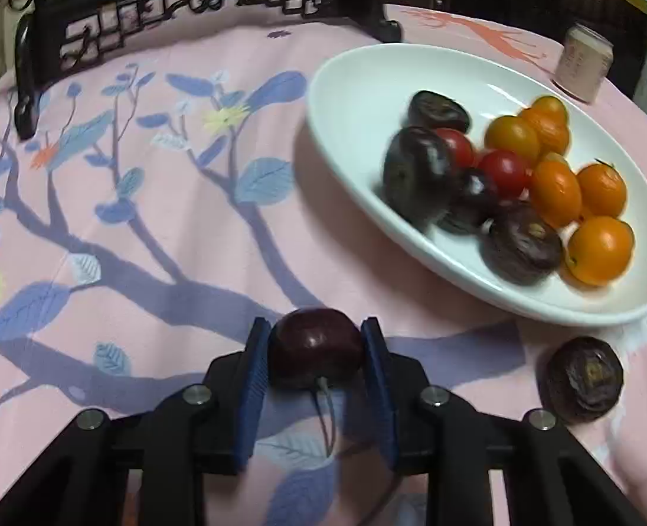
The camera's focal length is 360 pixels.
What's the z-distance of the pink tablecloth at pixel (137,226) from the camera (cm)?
16.0 centimeters
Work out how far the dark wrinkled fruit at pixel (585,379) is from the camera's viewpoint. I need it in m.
0.115 meters
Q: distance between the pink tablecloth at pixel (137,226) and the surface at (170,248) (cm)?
2.5 centimeters
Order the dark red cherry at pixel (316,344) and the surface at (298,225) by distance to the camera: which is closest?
the dark red cherry at pixel (316,344)
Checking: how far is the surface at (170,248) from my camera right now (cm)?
15.5 centimeters
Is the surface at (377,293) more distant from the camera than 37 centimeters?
nope
